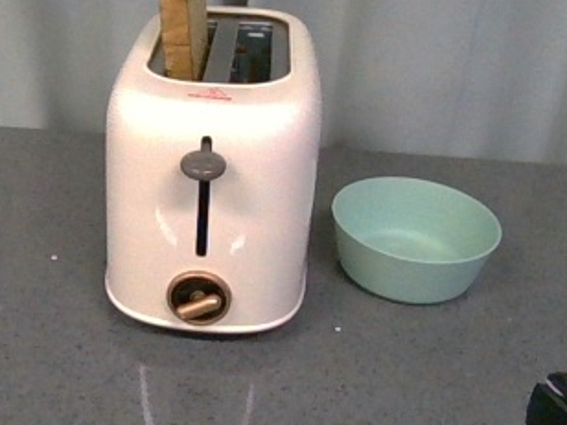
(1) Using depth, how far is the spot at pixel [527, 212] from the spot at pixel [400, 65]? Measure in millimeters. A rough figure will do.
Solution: Approx. 176 mm
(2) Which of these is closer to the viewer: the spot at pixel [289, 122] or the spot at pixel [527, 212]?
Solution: The spot at pixel [289, 122]
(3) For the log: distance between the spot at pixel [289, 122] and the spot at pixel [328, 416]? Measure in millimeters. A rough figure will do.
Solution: Approx. 169 mm
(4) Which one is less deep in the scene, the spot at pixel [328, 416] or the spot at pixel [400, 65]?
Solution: The spot at pixel [328, 416]
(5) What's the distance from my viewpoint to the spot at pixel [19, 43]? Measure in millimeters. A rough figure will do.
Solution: Approx. 688 mm
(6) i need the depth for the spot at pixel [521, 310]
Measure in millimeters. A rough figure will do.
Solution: Approx. 546 mm
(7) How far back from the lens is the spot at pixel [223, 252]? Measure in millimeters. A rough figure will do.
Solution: Approx. 426 mm
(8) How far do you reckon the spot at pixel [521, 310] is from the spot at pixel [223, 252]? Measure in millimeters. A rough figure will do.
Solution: Approx. 238 mm
